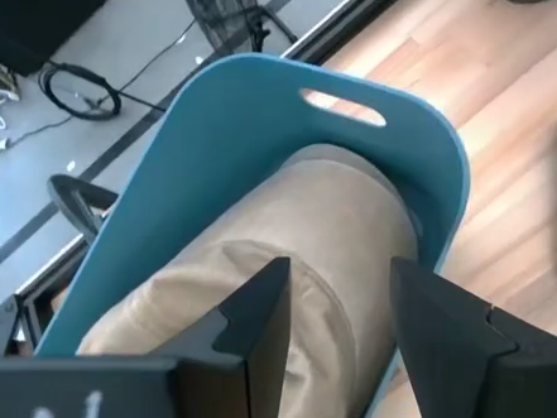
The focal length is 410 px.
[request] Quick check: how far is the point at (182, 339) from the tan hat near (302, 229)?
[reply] 170 millimeters
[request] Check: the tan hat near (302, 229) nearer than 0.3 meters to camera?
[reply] yes
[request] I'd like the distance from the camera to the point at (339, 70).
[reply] 350 millimeters
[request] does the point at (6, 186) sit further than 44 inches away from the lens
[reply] yes
